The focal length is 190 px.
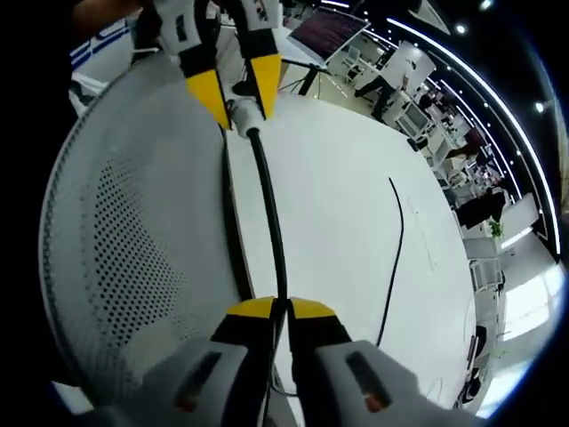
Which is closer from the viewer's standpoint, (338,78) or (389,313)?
(389,313)

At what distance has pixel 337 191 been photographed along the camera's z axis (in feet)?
1.369

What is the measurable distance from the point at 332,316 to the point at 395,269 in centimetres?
40.2

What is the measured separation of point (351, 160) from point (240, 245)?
0.399m

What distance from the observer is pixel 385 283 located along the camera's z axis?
1.168ft

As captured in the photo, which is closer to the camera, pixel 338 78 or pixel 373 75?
pixel 373 75

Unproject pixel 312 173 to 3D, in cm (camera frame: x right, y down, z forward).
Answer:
(6.5, -9.4, 41.2)

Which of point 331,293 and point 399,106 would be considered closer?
point 331,293

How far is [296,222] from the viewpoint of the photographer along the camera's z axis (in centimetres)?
33.9

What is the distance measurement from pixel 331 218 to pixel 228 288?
24.0cm

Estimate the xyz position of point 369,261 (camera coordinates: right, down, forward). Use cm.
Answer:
(18.4, 9.8, 36.5)

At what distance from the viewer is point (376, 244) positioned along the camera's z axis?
1.297 ft

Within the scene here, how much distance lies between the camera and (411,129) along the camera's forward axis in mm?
2264

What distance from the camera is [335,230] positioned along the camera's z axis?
366 millimetres

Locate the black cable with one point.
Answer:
(267, 205)

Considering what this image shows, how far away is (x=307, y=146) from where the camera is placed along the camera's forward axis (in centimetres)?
45.2

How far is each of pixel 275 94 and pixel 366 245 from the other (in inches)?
14.35

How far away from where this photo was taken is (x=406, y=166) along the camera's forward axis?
689mm
